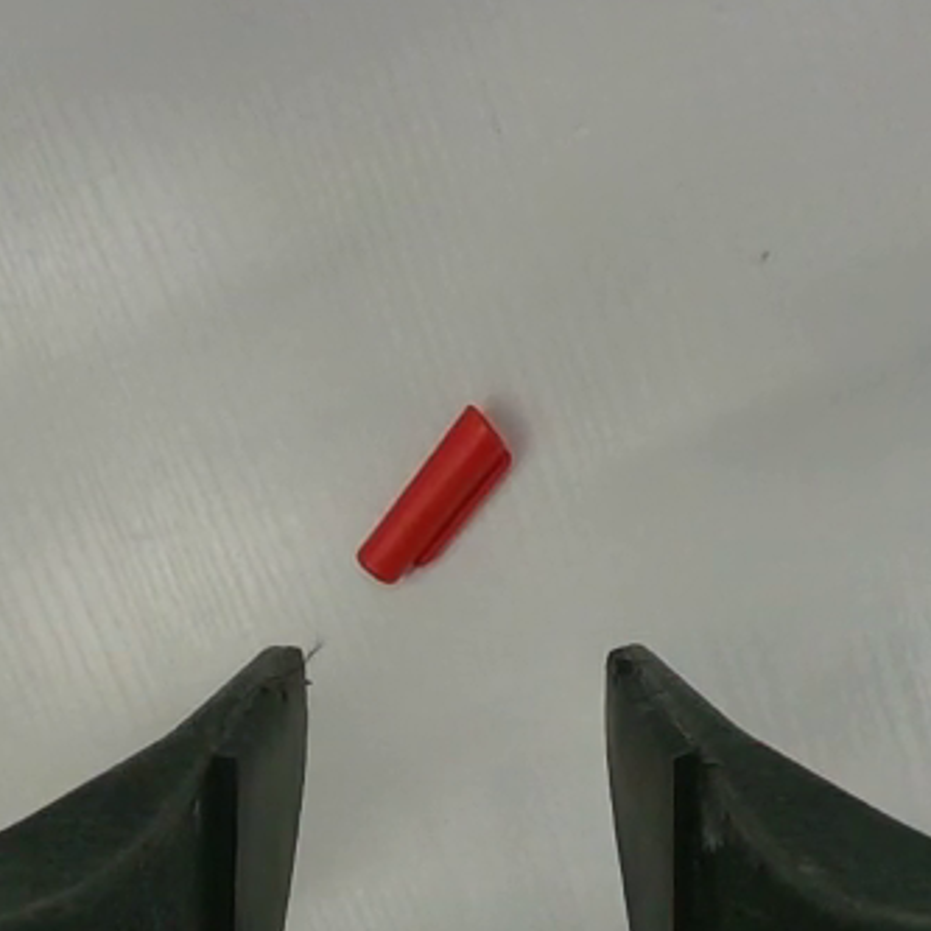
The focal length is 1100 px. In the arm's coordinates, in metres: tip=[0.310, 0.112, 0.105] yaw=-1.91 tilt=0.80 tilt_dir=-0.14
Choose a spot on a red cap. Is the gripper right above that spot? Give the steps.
Red cap: at (473, 457)
Going straight down, the gripper lands at: (540, 581)
Offset right in the picture ≈ -0.012 m
Offset up in the picture ≈ 0.026 m
Picture right, in the arm's axes = (cos(yaw), sin(yaw)) = (cos(-1.91), sin(-1.91)) = (-0.333, -0.943)
Picture up, in the arm's axes = (-sin(yaw), cos(yaw)) = (0.943, -0.333)
Move = offset right × picture right + offset up × picture up = -0.012 × (-0.333, -0.943) + 0.026 × (0.943, -0.333) = (0.029, 0.003) m
New position = tip + move = (0.310, 0.112) + (0.029, 0.003) = (0.339, 0.115) m
Distance to move = √(0.029² + 0.003²) = 0.029 m
Lined up (within 0.02 m)? 0.029 ≥ 0.02, so no
